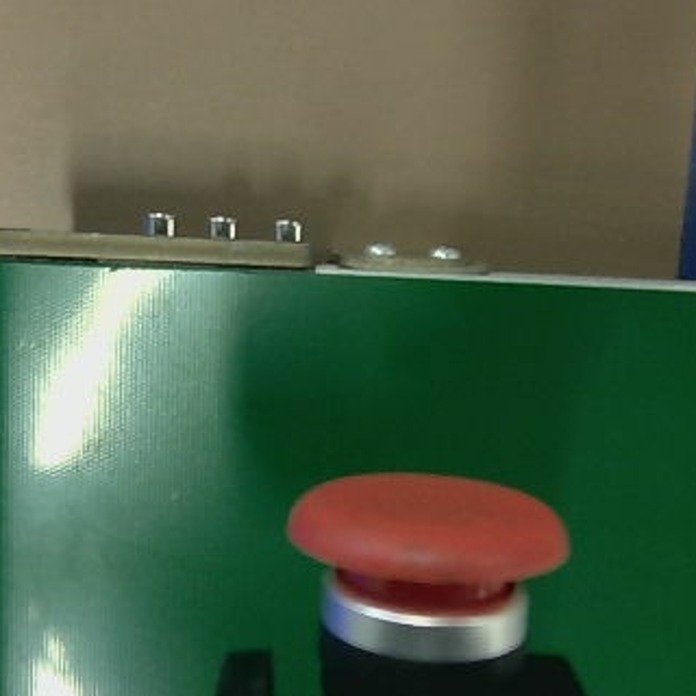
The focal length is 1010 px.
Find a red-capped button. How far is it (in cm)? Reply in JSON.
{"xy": [420, 529], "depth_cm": 13.2}
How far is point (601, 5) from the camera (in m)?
0.283
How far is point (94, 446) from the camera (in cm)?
22.4
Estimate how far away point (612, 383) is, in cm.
22.5
